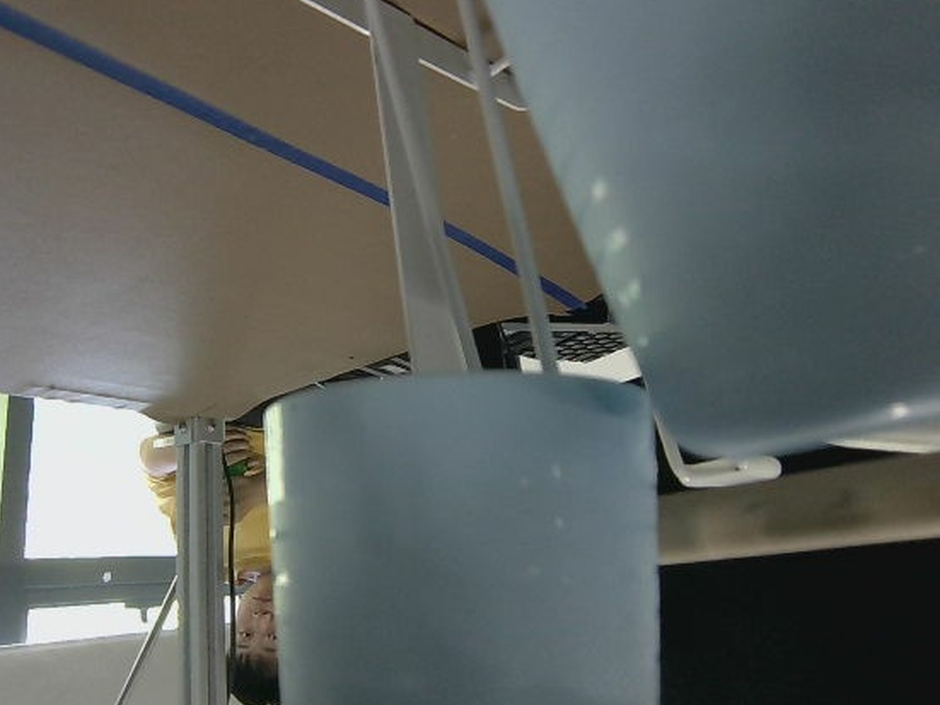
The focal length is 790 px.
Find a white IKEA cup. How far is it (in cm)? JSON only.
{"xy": [464, 518], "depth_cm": 10.5}
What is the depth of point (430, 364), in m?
0.21
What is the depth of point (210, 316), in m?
0.49
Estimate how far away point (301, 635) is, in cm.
11.6
